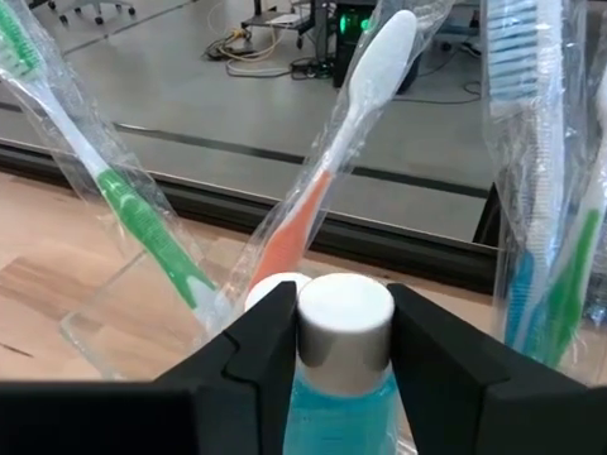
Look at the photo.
<question>Which one is less far from the gripper tips: the green toothbrush at (x=3, y=38) or the white cap at (x=345, y=307)?</question>
<answer>The white cap</answer>
